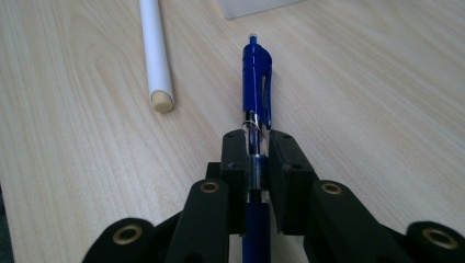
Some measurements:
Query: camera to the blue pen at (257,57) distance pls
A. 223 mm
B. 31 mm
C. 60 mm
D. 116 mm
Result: D
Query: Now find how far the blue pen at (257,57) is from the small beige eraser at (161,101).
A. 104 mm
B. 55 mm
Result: B
